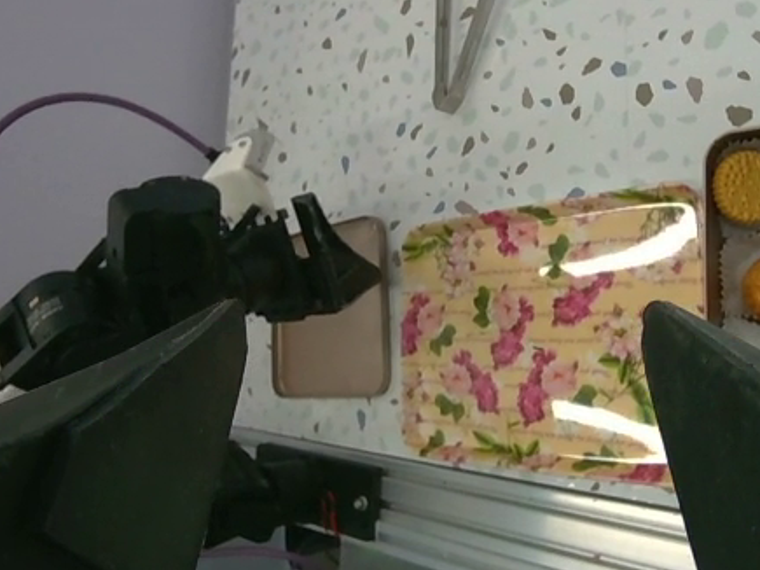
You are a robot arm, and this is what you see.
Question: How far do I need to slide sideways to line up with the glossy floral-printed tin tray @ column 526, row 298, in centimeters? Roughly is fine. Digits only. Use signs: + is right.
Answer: 7

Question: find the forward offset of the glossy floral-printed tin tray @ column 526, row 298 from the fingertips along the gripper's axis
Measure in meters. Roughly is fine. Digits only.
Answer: 0.25

